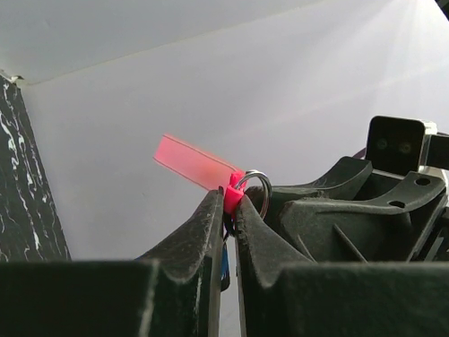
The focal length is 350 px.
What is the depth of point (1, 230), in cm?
44.1
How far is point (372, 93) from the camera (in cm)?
78.7
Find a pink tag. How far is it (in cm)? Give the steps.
Pixel: (199, 167)
Edge pixels: (189, 179), (204, 151)
Span in the image = √((204 - 189)² + (179 - 151)²) = 32 px
Actual span ≈ 1.5 cm
Distance = focal length · actual span / span in the image = 350 · 1.5 / 32 = 16.4 cm
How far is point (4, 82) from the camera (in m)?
0.612
